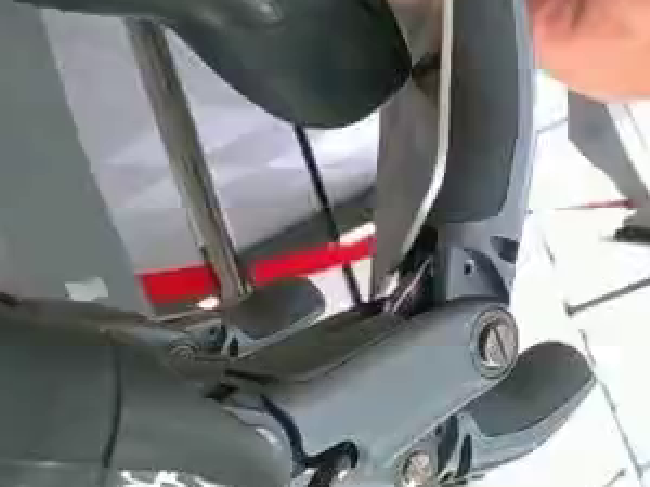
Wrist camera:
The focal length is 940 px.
> Which is nearer to us in this shot, the spot at (14, 59) or the spot at (191, 288)? Format: JSON
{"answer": "spot at (14, 59)"}
> Please tell me the depth of the spot at (612, 358) as seen from the camera. Report lengths in meters. No need to be exact. Format: JSON
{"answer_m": 5.8}
> Q: distance between the spot at (612, 358) and the spot at (191, 288)? Report lengths in meters. No need to be exact. Format: JSON
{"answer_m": 4.7}
> Camera distance of the spot at (9, 224)? Report lengths in meters. No need to be exact. Format: JSON
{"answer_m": 1.2}
> What depth does the camera see the spot at (27, 180) at? Report lengths in meters. No need to be exact. Format: JSON
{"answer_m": 1.3}
